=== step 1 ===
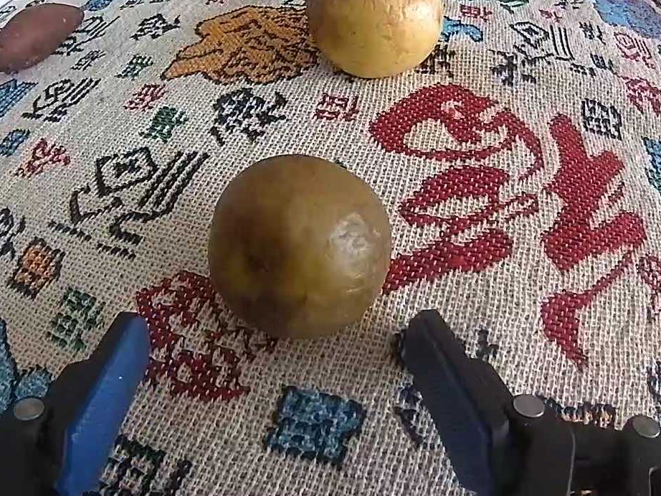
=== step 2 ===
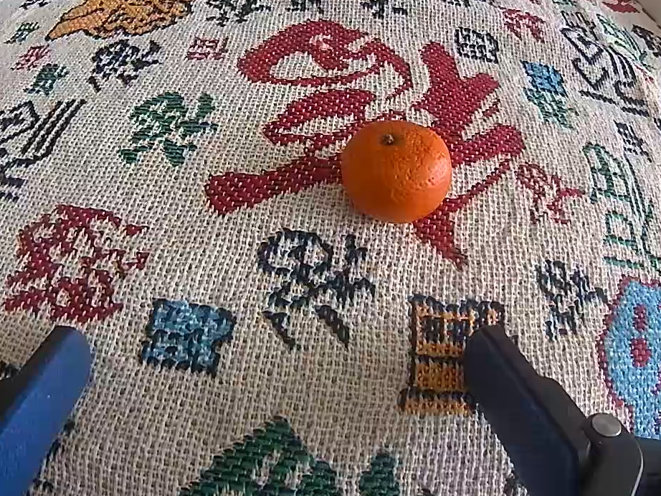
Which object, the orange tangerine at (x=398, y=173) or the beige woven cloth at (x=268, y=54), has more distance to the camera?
The beige woven cloth.
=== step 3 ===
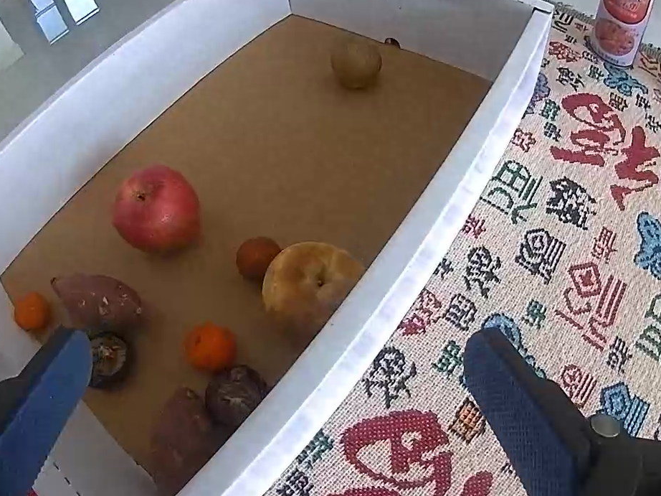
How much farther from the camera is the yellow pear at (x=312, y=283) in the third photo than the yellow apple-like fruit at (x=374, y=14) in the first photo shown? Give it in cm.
6.6 cm.
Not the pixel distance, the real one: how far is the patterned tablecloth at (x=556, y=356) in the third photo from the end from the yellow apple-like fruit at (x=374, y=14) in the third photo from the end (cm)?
Approx. 14.5 cm.
